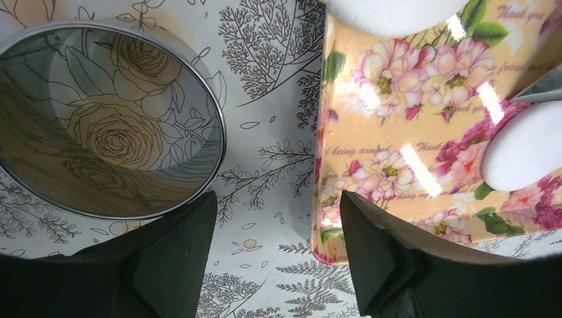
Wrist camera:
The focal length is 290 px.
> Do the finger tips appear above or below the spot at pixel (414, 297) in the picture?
above
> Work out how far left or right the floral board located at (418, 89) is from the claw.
right by 0.069 meters
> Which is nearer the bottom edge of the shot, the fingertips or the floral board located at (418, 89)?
the fingertips
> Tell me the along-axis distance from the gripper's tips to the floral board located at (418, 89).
0.036 meters
